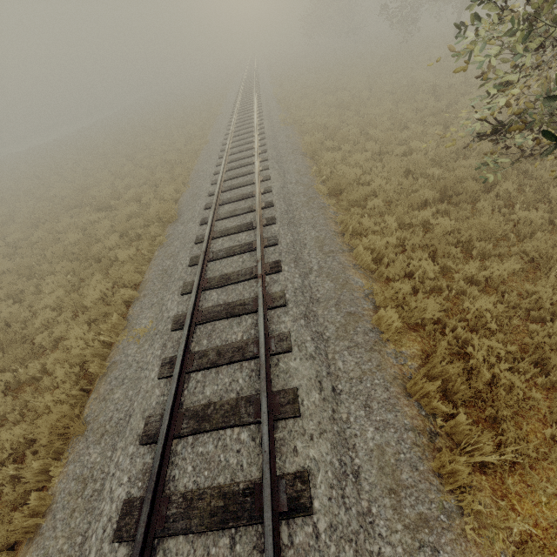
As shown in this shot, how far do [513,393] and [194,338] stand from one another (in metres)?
5.11

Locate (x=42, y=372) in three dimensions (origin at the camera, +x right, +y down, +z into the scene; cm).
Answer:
(-575, 228, 678)

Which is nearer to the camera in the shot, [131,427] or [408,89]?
[131,427]

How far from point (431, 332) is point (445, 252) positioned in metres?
2.11

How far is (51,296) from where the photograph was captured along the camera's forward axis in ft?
27.4

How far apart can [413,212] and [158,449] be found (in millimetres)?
7560

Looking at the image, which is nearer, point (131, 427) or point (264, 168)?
point (131, 427)

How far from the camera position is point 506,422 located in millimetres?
3891

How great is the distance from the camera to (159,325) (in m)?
6.18

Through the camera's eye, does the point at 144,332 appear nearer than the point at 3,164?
Yes

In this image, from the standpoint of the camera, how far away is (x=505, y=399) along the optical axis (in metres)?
3.73

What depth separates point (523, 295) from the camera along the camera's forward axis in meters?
5.09

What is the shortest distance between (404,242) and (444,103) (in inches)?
398

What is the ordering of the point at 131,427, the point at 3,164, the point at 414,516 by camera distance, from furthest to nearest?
the point at 3,164, the point at 131,427, the point at 414,516

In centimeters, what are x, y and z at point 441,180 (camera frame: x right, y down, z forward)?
(487, -292, 831)

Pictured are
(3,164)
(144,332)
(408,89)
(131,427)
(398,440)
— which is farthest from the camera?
(3,164)

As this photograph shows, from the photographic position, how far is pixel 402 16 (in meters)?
23.3

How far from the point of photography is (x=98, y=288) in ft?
26.3

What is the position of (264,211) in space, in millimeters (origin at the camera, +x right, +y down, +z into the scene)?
(-453, -2127, 8781)

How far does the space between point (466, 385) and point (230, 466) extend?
3.56 meters

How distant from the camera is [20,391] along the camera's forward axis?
6.66 metres
